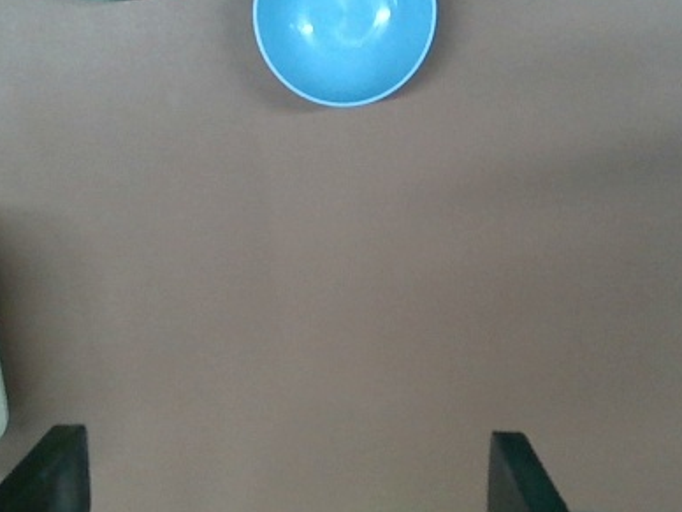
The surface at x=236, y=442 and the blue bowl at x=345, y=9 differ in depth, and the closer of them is the blue bowl at x=345, y=9.
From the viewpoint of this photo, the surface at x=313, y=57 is 54.0 centimetres away.
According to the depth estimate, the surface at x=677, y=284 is 61.6 centimetres from the camera.
